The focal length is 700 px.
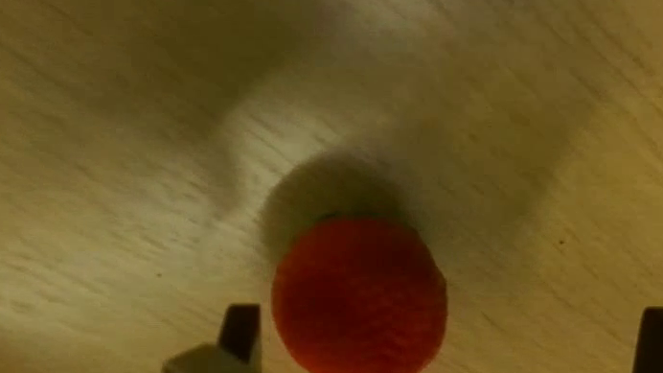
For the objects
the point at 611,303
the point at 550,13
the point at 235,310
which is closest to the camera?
the point at 235,310

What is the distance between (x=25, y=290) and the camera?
0.190 m

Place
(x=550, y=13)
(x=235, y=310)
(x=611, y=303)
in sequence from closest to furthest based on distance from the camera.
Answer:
(x=235, y=310)
(x=550, y=13)
(x=611, y=303)

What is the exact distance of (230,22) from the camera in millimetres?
168

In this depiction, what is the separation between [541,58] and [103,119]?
0.111m

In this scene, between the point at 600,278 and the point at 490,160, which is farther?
the point at 600,278

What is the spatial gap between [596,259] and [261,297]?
10.2 centimetres

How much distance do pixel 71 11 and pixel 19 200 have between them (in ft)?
0.169

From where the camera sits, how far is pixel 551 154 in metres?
0.196

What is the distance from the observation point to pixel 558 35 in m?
0.182

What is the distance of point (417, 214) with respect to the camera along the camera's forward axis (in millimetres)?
198

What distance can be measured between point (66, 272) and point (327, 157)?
78mm

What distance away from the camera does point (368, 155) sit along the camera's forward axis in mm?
188

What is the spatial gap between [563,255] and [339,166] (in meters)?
0.076

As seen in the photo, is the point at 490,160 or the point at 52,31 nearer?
the point at 52,31

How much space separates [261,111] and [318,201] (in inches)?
1.19

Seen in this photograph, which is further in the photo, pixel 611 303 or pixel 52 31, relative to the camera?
pixel 611 303

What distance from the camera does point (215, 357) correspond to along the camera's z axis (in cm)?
11.4

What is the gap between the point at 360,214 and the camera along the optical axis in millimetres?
196

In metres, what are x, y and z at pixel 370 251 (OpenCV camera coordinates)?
(0.009, 0.016, 0.167)

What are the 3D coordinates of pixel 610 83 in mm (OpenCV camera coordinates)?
(74, -27, 189)

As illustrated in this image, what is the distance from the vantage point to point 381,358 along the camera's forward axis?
0.163 meters

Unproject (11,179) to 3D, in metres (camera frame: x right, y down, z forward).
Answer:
(-0.081, -0.002, 0.177)
